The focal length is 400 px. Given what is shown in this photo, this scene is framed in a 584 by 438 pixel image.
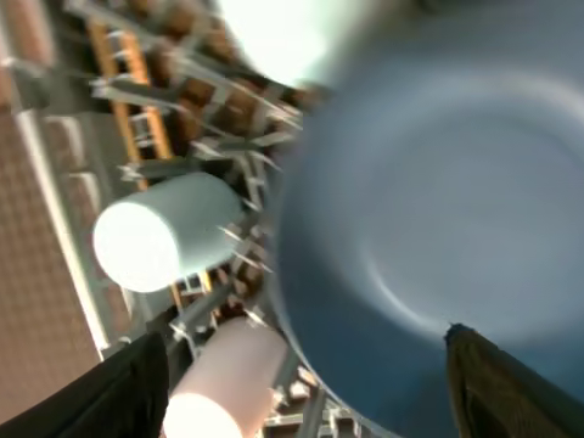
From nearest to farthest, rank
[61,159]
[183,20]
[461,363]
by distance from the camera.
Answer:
[461,363] < [61,159] < [183,20]

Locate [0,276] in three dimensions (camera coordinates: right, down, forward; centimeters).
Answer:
(-29.0, 5.8, 39.6)

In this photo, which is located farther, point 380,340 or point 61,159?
point 61,159

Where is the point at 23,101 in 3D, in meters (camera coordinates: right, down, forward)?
(-0.166, -0.073, 0.245)

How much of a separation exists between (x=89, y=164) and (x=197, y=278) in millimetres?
124

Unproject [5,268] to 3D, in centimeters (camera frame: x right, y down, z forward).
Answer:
(-28.3, 4.9, 39.3)

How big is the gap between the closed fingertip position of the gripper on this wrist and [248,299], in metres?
0.242

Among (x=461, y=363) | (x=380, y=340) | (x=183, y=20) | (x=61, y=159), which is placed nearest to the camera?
(x=461, y=363)

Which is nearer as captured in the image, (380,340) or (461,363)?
(461,363)

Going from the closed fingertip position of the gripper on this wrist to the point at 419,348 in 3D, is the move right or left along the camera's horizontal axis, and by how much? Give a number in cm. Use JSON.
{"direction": "right", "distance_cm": 7.1}

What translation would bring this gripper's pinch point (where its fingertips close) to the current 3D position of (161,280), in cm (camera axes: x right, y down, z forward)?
(-7.9, 0.2, 14.2)

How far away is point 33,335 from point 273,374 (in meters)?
0.274

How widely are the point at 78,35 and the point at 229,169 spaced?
0.152 m

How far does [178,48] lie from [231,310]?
215 millimetres

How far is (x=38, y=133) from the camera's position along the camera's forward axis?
0.249 metres

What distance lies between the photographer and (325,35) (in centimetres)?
20.7

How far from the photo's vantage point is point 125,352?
3.14 inches

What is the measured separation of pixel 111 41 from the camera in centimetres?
31.2

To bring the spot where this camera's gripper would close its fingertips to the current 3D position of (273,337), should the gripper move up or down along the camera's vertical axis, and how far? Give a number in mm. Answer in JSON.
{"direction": "down", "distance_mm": 57}

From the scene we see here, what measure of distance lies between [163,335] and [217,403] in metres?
0.092

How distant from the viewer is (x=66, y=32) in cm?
29.0

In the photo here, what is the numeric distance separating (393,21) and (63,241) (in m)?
0.240

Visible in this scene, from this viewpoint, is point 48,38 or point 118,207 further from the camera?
point 48,38

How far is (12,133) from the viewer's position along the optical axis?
0.364 m

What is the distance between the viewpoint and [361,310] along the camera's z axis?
229mm

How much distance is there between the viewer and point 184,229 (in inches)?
9.39

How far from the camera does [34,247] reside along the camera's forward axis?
0.381 metres
